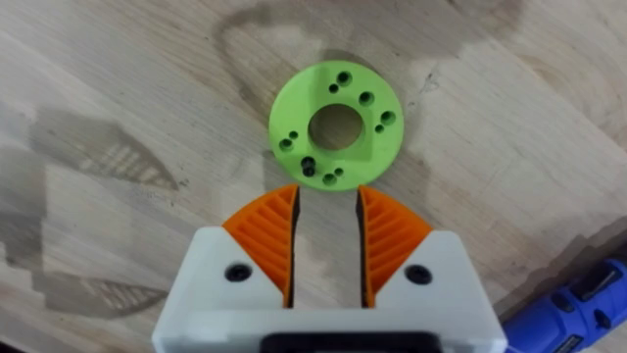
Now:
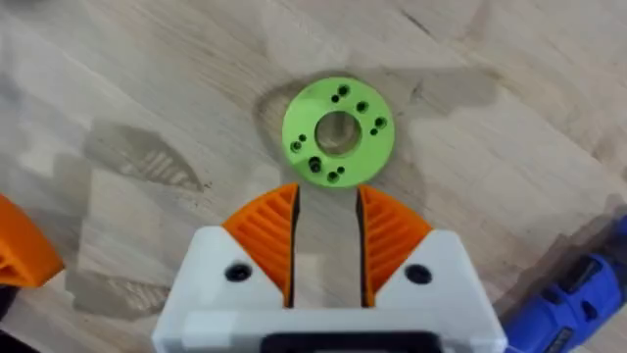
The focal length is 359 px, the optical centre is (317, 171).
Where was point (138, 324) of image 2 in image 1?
[118, 322]
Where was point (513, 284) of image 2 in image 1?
[520, 284]
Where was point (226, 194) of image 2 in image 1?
[206, 193]
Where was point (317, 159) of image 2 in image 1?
[311, 159]
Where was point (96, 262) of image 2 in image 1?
[64, 263]
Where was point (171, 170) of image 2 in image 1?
[140, 166]
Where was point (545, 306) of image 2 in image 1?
[553, 311]
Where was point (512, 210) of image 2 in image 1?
[529, 210]
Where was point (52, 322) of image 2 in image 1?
[24, 321]
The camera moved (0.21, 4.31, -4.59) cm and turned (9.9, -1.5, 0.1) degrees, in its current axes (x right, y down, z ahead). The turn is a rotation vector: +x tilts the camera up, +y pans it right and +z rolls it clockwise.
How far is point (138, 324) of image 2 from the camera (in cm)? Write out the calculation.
Same point in image 1: (118, 322)
Lens distortion: small
With the camera's turn undone = (118, 322) rotated by (-9.9, 1.5, -0.1) degrees = (112, 399)
Parallax in y = 399 − 324 = 75 px
Pixels from centre = 399 − 171 = 228 px
Depth = (focal length × move down − pixels from centre × move ahead) ÷ parallax = (359 × 4.31 − 228 × (-4.59)) ÷ 75 = (1547.29 − (-1046.52)) ÷ 75 = 2593.81 ÷ 75 = 34.6 cm
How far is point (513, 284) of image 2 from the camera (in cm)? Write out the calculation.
Same point in image 1: (520, 284)
Lens distortion: small
With the camera's turn undone = (520, 284) rotated by (-9.9, 1.5, -0.1) degrees = (549, 359)
Parallax in y = 359 − 284 = 75 px
Pixels from centre = 359 − 171 = 188 px
Depth = (focal length × move down − pixels from centre × move ahead) ÷ parallax = (359 × 4.31 − 188 × (-4.59)) ÷ 75 = (1547.29 − (-862.92)) ÷ 75 = 2410.21 ÷ 75 = 32.1 cm
